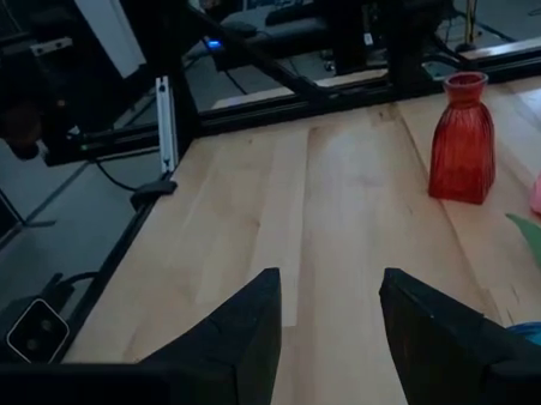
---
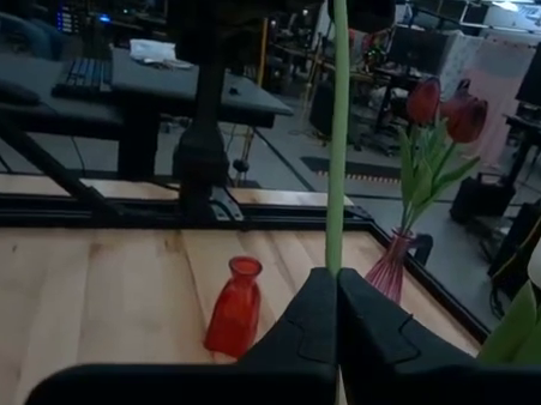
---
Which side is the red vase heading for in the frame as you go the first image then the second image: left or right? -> left
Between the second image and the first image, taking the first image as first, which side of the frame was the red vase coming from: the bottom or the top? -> the top
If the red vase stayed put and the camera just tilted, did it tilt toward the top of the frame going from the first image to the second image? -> yes
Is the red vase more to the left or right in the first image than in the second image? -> right
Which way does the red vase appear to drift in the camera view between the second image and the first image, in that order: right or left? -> right
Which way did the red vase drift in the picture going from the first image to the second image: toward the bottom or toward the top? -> toward the bottom
